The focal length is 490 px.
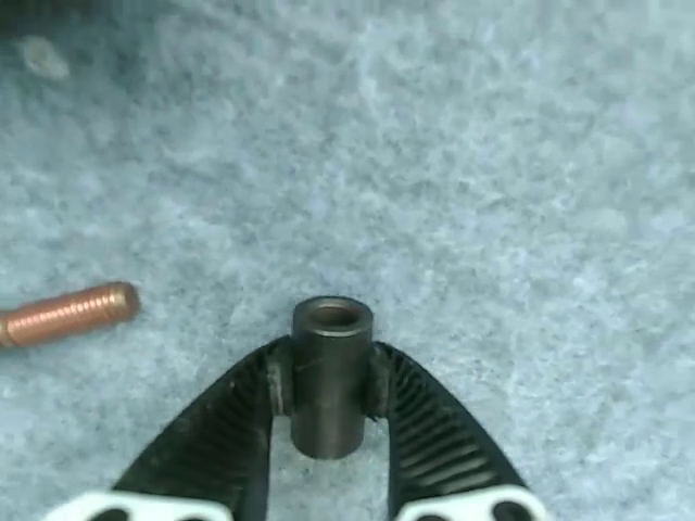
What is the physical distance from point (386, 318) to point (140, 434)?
7.5 centimetres

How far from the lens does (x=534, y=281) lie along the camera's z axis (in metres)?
0.117

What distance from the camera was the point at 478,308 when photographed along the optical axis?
11.9 centimetres

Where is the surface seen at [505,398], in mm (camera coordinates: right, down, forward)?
(38, 36, 130)

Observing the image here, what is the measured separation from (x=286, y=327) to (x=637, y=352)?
89 mm

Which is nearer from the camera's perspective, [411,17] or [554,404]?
[411,17]

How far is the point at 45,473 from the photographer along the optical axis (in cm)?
13.8

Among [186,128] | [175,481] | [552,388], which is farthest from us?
[552,388]

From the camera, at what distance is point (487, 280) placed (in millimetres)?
117

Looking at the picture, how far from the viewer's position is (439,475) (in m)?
0.083

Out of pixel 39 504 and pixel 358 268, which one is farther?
pixel 39 504

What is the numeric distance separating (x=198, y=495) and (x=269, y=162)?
0.065 m

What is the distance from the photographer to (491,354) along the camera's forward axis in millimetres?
124

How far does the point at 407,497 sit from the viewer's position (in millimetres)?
79

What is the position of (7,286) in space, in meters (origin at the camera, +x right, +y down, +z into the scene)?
(-0.084, 0.006, 0.117)

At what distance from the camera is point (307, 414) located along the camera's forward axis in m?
0.115

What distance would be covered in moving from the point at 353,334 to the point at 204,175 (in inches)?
1.86

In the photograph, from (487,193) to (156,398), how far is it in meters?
0.098

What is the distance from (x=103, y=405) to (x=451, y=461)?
0.095m

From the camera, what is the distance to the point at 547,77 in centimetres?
10.0

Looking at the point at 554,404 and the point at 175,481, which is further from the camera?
the point at 554,404

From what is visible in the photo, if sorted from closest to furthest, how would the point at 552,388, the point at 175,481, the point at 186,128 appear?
the point at 175,481, the point at 186,128, the point at 552,388

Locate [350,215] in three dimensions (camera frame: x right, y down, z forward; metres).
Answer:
(-0.002, -0.010, 0.110)
